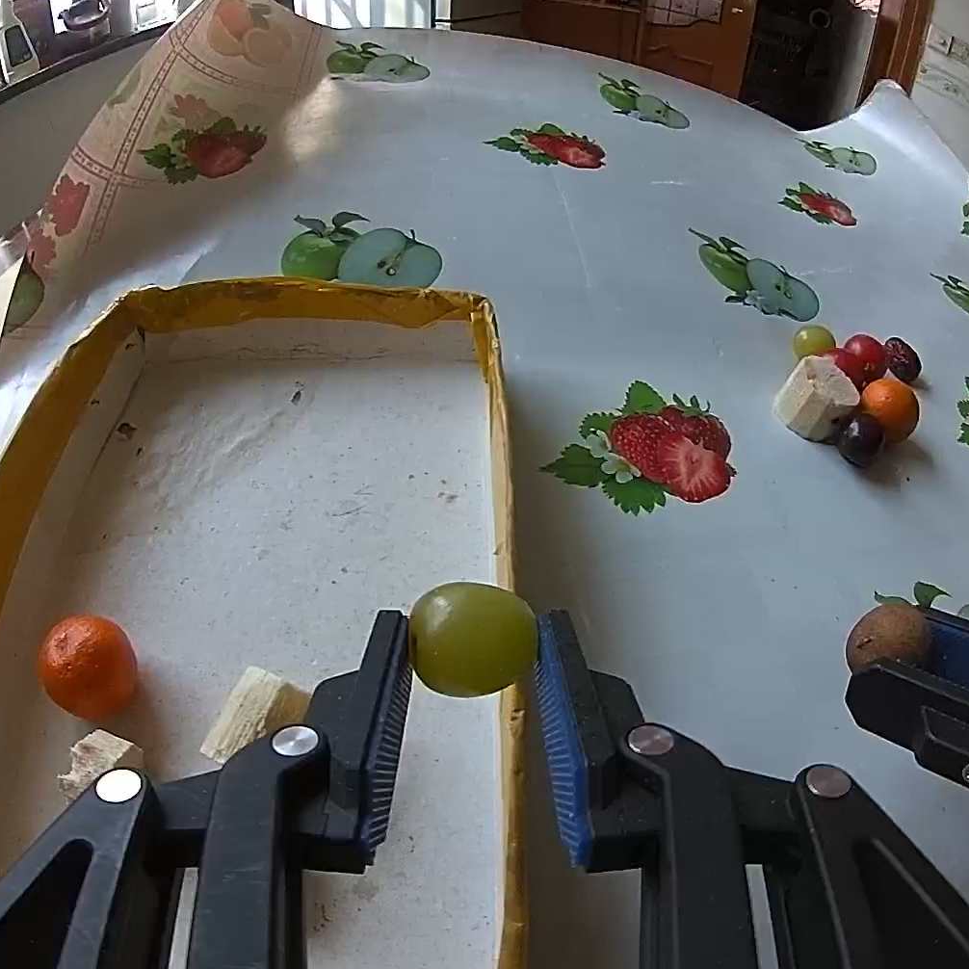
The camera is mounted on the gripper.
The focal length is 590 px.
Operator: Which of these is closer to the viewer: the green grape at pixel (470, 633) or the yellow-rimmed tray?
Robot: green grape
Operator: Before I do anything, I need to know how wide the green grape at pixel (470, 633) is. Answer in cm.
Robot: 2.5
